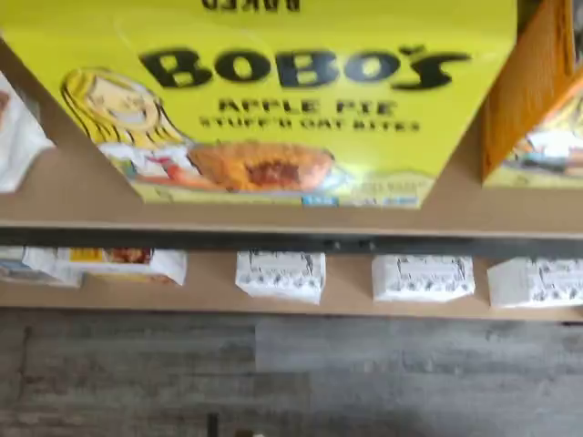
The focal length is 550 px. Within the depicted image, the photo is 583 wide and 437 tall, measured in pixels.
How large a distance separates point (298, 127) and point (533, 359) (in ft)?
2.970

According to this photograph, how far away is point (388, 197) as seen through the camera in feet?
0.941

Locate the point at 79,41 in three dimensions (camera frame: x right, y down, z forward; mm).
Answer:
(-67, -57, 168)

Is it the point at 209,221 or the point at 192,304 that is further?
the point at 192,304

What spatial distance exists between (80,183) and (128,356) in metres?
0.761

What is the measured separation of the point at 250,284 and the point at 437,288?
0.851 ft

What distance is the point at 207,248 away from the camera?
1.176ft

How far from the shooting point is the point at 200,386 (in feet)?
3.239

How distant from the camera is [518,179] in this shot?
290 mm

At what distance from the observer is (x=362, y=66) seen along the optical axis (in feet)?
0.583

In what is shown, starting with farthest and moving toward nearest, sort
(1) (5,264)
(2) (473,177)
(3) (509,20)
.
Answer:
1. (1) (5,264)
2. (2) (473,177)
3. (3) (509,20)

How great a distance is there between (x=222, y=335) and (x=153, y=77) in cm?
86.2

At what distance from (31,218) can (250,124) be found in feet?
0.541

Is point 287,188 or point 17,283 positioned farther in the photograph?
point 17,283

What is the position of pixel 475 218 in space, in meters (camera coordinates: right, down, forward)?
(0.096, -0.006, 0.301)

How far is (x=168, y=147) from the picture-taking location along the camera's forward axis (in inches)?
9.31

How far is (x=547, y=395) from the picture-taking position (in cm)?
96.1

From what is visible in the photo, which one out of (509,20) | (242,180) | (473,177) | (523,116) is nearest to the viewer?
(509,20)

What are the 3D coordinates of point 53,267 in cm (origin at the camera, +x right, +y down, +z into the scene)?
(-38.4, 6.0, 86.2)

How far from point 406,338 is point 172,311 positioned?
16.99 inches

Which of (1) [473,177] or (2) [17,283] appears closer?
(1) [473,177]

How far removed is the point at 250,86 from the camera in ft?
0.626

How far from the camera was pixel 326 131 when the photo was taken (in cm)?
22.0
